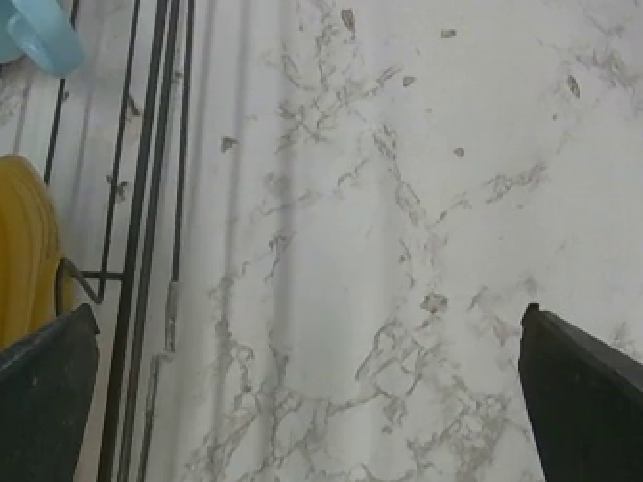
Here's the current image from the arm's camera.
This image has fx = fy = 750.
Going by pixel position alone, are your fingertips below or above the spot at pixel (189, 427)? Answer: The fingertips appear above the spot at pixel (189, 427) in the picture.
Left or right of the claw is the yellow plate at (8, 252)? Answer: From what I can see, left.
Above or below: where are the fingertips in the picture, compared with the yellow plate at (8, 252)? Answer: In the picture, the fingertips are below the yellow plate at (8, 252).
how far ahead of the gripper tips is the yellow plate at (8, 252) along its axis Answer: Approx. 0.050 m.
